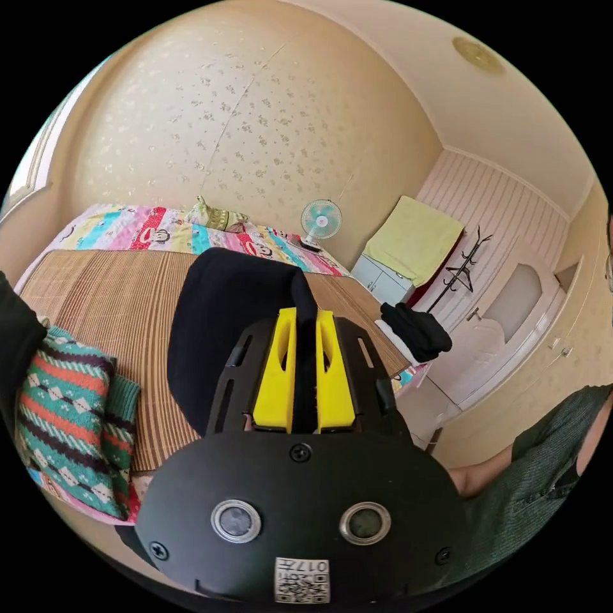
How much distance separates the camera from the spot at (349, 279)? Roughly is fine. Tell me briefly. Looks like 1.36 m.
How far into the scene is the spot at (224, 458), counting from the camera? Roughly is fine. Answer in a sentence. It's about 0.04 m away.
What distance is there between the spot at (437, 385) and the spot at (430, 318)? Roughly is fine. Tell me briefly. About 1.89 m apart.
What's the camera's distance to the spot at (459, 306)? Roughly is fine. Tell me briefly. About 1.76 m from the camera.
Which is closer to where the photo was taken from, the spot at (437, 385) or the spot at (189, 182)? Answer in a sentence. That would be the spot at (189, 182).
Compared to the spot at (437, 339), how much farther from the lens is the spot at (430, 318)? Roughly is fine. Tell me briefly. Roughly 0.13 m.
